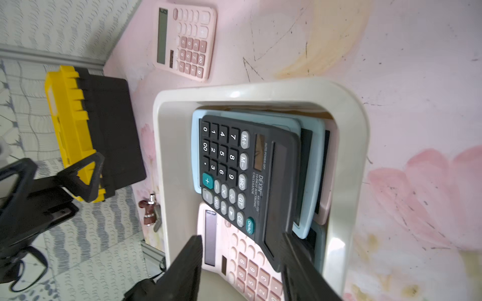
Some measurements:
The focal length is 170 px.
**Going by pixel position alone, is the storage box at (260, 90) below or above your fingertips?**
Above.

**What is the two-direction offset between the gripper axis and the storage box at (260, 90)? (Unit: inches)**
Right: 0.5 inches and up: 2.7 inches.

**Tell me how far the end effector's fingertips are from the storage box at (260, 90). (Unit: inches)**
About 3.5 inches.

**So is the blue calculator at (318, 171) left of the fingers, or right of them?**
Right.

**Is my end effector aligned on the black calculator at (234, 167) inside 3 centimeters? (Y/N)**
Y.

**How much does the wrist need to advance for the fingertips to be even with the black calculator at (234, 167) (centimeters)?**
About 9.7 centimeters.

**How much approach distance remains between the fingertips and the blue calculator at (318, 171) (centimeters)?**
About 6.8 centimeters.

